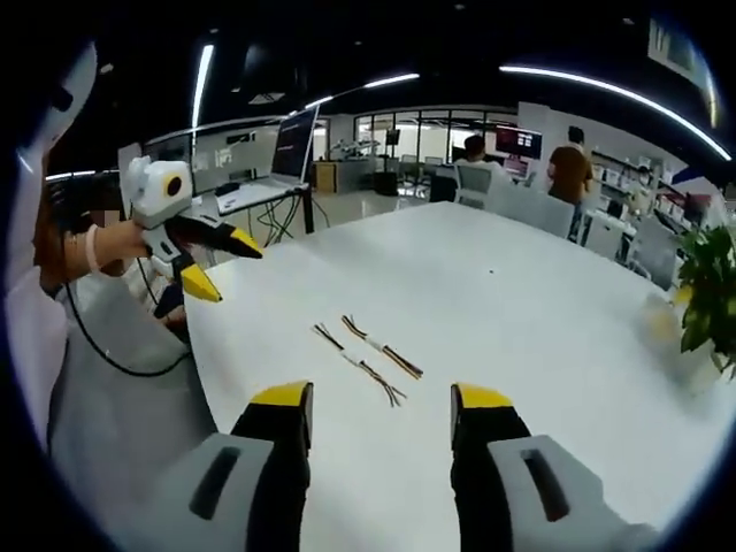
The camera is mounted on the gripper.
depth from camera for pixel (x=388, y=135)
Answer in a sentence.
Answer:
Pixel (x=388, y=135) appears at a camera distance of 460.8 cm.
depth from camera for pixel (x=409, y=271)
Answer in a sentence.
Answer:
Pixel (x=409, y=271) appears at a camera distance of 52.8 cm.
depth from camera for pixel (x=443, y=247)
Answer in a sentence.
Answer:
Pixel (x=443, y=247) appears at a camera distance of 64.8 cm.
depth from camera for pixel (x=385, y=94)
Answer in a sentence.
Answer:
Pixel (x=385, y=94) appears at a camera distance of 481.6 cm.
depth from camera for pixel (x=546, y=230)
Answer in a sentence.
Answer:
Pixel (x=546, y=230) appears at a camera distance of 86.9 cm.
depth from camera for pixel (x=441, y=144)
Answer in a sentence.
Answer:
Pixel (x=441, y=144) appears at a camera distance of 496.1 cm.
